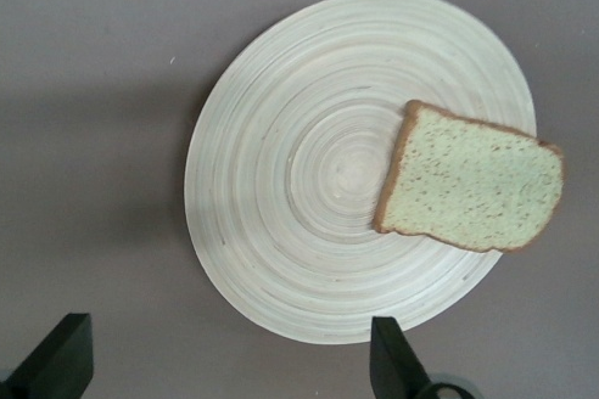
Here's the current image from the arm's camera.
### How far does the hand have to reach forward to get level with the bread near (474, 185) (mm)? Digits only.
226

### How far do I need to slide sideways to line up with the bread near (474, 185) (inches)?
7.3 right

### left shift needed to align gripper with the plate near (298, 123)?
No

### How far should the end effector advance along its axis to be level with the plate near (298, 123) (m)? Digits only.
0.218

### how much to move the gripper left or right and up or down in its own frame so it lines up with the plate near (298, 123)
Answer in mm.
38 right, 63 up

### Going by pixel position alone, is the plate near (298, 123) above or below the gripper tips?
Above

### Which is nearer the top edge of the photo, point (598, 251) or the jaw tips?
Point (598, 251)

